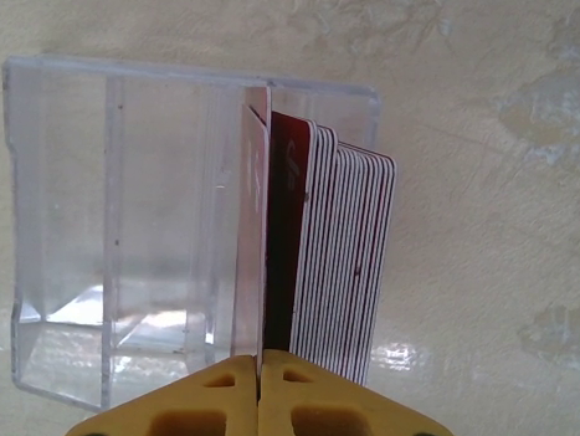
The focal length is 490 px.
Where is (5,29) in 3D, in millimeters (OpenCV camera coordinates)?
(-104, -69, 168)

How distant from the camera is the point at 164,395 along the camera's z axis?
75 millimetres

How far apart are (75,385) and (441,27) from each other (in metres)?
0.200

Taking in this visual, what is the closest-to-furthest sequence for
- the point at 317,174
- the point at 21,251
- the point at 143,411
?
the point at 143,411 < the point at 317,174 < the point at 21,251

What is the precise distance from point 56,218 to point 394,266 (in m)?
0.131

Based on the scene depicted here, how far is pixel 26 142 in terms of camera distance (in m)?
0.178

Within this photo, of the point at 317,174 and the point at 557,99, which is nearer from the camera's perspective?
the point at 317,174

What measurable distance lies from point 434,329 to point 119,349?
4.94 inches

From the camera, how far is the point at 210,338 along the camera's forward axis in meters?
0.195

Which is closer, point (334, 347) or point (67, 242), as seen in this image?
point (334, 347)

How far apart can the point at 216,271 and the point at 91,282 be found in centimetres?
5.2

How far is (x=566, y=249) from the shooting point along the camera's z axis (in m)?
0.181

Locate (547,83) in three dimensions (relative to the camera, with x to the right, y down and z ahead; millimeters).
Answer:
(86, -45, 167)

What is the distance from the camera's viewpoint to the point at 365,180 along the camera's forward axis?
0.099m

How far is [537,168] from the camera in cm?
17.4

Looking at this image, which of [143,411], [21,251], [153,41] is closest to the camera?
[143,411]

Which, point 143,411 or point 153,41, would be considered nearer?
point 143,411

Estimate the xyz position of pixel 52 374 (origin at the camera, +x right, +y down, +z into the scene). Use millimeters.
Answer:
(-101, 67, 204)

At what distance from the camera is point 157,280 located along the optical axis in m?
0.190

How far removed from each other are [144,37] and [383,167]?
11.1 cm

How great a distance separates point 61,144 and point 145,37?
5.1 cm

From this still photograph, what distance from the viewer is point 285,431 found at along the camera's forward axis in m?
0.066

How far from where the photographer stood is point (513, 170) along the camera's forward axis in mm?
175
